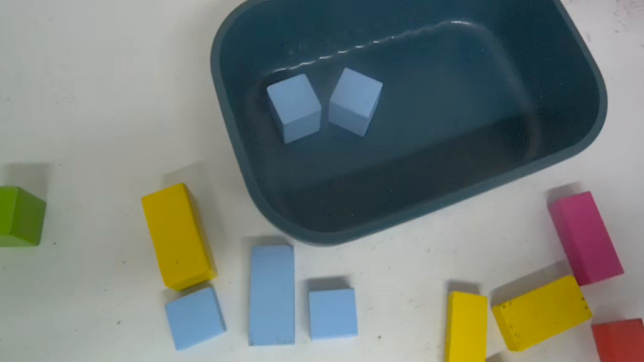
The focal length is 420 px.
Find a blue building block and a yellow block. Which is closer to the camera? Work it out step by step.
Blue building block: pixel (293, 95), depth ≈ 29.4 cm
Yellow block: pixel (176, 233), depth ≈ 26.3 cm
Compare the depths: 26.3 < 29.4
Answer: yellow block
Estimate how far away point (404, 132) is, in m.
0.327
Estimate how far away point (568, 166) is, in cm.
33.5
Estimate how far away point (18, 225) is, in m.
0.261
